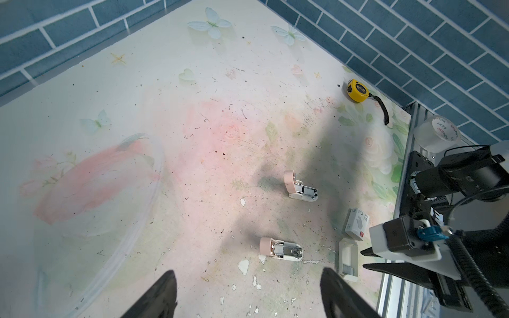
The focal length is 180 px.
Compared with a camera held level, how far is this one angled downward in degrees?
Around 59 deg
